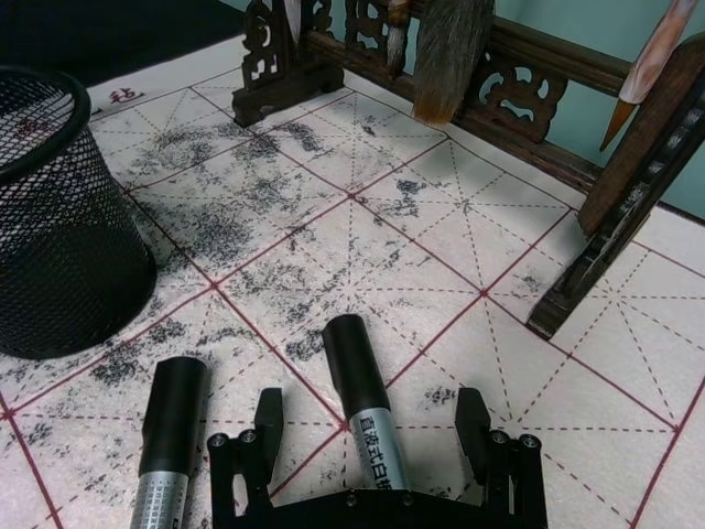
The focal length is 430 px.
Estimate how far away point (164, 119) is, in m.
0.328
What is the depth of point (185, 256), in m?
0.240
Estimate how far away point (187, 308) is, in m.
0.218
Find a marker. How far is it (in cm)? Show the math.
Pixel: (356, 377)
Opposite edges: (343, 412), (387, 397)
Size in pixels = √((387 − 343)² + (412 − 397)²) = 46 px
Physical size ≈ 1.9 cm
Distance from the camera = focal length × physical size / size in pixels = 430 × 1.9 / 46 = 17.8 cm
